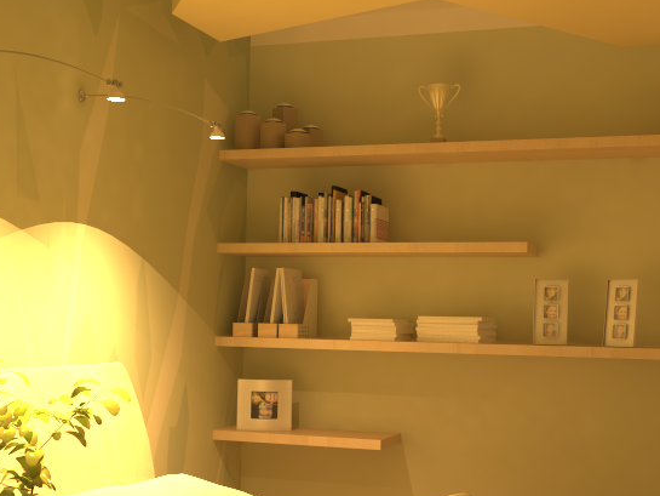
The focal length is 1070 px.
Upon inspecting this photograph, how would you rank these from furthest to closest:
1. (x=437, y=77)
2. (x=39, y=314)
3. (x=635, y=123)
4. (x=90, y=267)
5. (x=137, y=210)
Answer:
(x=437, y=77) → (x=635, y=123) → (x=137, y=210) → (x=90, y=267) → (x=39, y=314)

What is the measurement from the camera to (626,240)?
4.34m

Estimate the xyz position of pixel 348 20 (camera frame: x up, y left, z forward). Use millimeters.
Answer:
(1008, -81, 4813)

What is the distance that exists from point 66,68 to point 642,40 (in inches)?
85.2

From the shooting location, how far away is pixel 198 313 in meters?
4.45

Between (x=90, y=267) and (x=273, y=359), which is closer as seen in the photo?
(x=90, y=267)

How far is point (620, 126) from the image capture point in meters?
4.38

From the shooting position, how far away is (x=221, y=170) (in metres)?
4.66

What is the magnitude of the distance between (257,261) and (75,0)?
1628 millimetres

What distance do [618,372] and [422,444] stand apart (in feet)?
2.88

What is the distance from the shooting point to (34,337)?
337cm

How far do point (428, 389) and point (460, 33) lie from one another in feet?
5.02

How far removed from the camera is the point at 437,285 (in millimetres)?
4591

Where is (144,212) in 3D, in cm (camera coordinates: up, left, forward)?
(13, 69, 404)

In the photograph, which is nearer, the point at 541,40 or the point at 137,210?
the point at 137,210

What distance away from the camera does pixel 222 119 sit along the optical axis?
4.68 meters

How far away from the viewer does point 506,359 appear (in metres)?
4.47

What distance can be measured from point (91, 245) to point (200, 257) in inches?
32.8

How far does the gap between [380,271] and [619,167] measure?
1088 millimetres

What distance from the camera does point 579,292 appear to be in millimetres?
4391

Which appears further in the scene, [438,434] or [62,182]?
[438,434]

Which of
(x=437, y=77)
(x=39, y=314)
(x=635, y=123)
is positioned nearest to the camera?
(x=39, y=314)

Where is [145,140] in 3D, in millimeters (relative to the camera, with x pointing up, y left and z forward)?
(403, 690, 4051)
